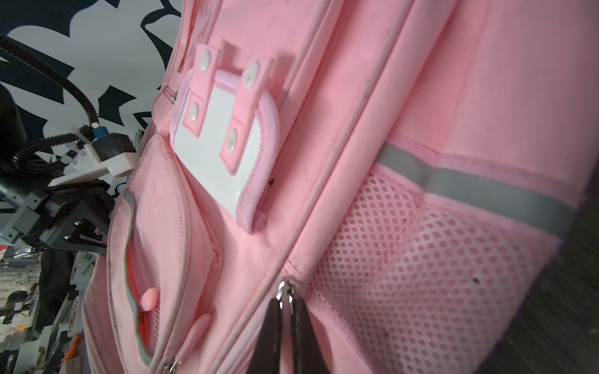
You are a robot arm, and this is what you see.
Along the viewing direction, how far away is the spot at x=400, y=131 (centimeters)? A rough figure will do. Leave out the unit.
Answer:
8
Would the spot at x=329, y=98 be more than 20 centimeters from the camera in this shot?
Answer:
no
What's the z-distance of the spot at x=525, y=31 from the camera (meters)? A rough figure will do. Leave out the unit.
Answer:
0.06
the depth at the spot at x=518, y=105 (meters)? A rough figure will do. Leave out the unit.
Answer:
0.06
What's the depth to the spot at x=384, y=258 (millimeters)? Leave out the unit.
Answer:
90
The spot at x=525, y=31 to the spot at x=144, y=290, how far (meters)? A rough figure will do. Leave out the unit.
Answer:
0.25
